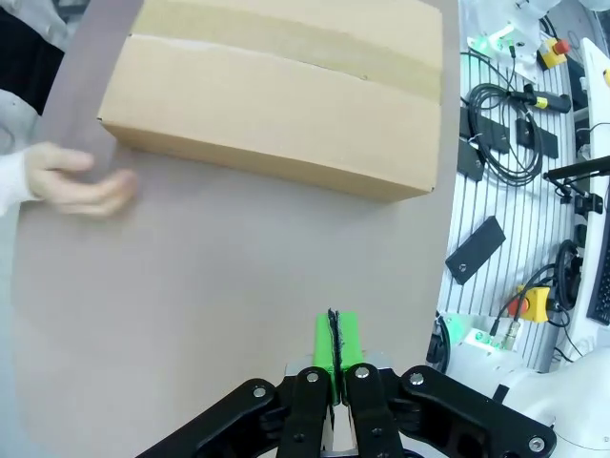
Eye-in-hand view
Would the spot at pixel (x=545, y=231) be farther from the viewpoint than the spot at pixel (x=256, y=264)? True or false?
Answer: True
For the log: distance between the spot at pixel (x=259, y=83) and the spot at pixel (x=357, y=139) (millimeters)? Leave out the unit.
Answer: 112
Estimate depth: the spot at pixel (x=357, y=139). Report lengths in millimeters. Leave out the unit.
Answer: 332
